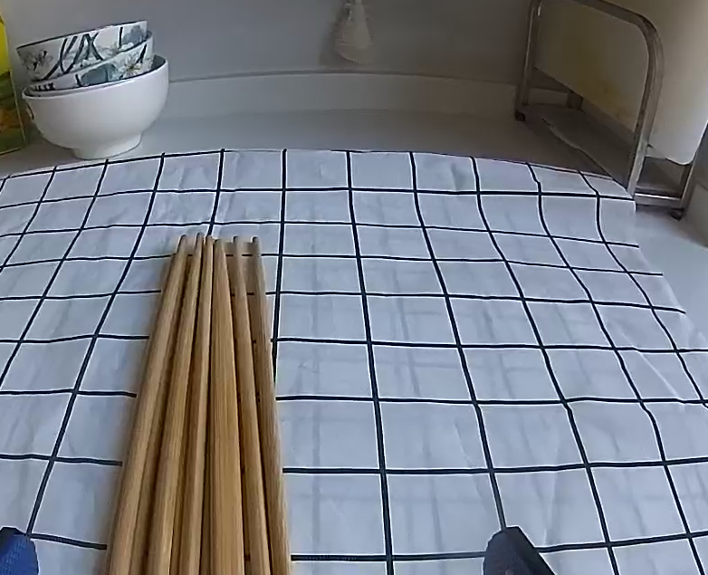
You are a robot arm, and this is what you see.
Where along the depth axis is the spot at pixel (587, 355), counting from the camera?
Answer: The depth is 28.4 centimetres.
I'd like to know how much farther the metal rack at (592, 83) is than the spot at pixel (634, 500) from where the camera is.
Answer: Estimated 25.3 centimetres.
i need the depth for the checked cloth at (484, 410)
Answer: Roughly 24.8 centimetres from the viewpoint.
What distance separates the spot at pixel (100, 512) from the camera?
Answer: Maybe 18.7 centimetres.
How far back from the lens is the spot at pixel (574, 497)?
Answer: Close to 21.2 centimetres.
Let me know the depth of the spot at pixel (519, 471).
Answer: Maybe 22.2 centimetres.
